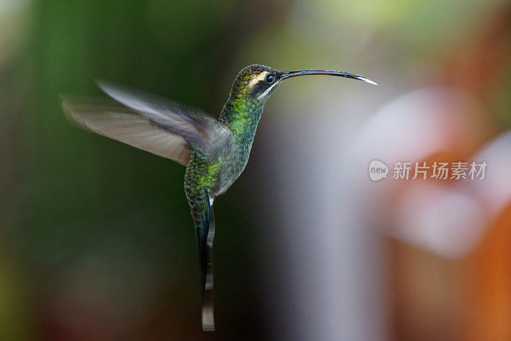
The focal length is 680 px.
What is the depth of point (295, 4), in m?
0.34
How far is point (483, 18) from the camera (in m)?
0.34
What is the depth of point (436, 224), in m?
0.35
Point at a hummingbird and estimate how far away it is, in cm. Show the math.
Location: (192, 141)
Edge pixels: (64, 98), (243, 167)
Span in pixels = sqrt((243 - 64)^2 + (167 - 98)^2) = 192 px
True span ≈ 6.9 cm
Distance = focal length * true span / span in pixels = 680 * 6.9 / 192 = 24.4 cm
